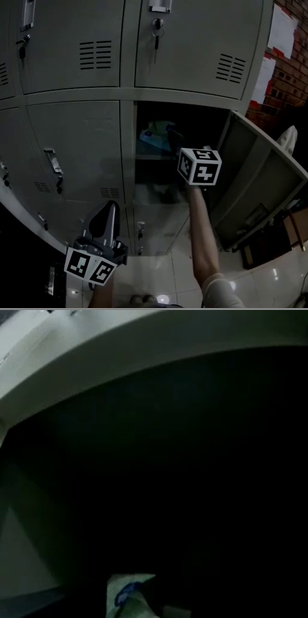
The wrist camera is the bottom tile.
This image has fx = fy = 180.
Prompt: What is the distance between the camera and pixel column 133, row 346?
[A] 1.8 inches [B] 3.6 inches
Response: B

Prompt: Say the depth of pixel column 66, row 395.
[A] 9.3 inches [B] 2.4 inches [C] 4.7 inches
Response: C

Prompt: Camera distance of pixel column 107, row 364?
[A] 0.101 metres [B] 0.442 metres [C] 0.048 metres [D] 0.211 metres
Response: A

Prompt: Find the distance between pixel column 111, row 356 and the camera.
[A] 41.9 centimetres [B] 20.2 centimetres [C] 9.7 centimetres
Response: C

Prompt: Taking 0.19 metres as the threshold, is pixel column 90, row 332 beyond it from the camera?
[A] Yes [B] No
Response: B

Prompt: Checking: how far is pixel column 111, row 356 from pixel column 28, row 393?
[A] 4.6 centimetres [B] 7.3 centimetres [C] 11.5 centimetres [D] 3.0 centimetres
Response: B

